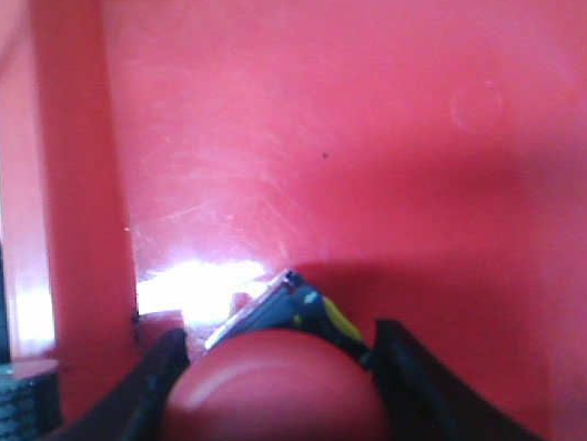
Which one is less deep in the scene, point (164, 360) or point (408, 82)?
Point (164, 360)
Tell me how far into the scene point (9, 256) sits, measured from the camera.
0.146 m
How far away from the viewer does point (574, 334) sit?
0.159 m
